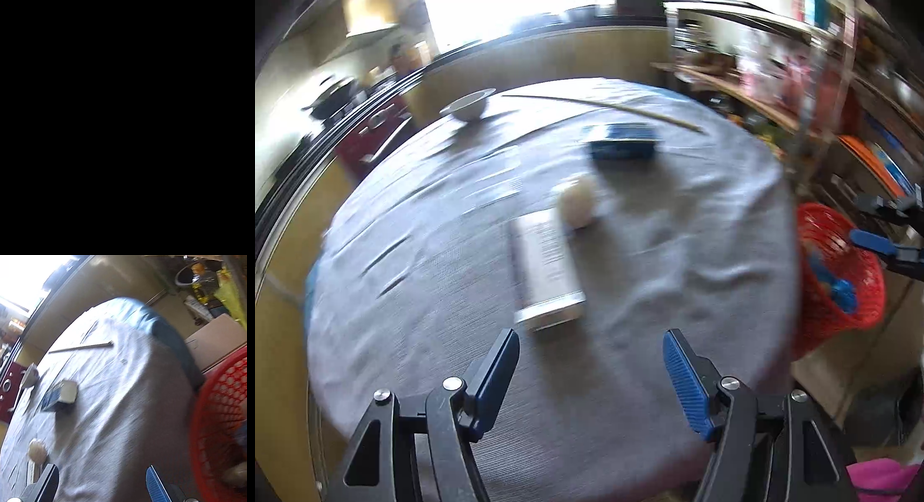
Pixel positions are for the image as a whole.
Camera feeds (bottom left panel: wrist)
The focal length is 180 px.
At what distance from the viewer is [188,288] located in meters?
0.73

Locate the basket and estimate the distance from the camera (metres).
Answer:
[229, 395], 0.238 metres

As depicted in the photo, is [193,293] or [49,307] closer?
[193,293]

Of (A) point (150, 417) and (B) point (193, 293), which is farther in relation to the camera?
(B) point (193, 293)

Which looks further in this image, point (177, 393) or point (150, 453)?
point (177, 393)

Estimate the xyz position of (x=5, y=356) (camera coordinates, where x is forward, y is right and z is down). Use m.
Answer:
(1.568, -1.190, -0.293)

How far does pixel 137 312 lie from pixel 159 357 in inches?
6.51

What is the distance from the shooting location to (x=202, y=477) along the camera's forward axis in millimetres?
165

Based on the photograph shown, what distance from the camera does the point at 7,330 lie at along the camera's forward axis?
5.997 ft

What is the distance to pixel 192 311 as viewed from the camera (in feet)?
3.23

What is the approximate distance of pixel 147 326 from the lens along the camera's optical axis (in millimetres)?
283

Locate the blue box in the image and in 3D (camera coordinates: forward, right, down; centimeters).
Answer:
[58,396], at (32.9, -12.4, 3.3)

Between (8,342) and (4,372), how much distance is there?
0.95 meters

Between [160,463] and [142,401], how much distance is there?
0.08 metres

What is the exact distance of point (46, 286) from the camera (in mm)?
1395

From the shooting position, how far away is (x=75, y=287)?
1.36 m

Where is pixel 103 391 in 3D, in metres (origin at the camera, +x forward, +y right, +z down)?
(0.300, -0.033, 0.022)

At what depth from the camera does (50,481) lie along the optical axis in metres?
0.08

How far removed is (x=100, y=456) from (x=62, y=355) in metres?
0.46

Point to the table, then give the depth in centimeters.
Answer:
[121,447], 20.1 centimeters
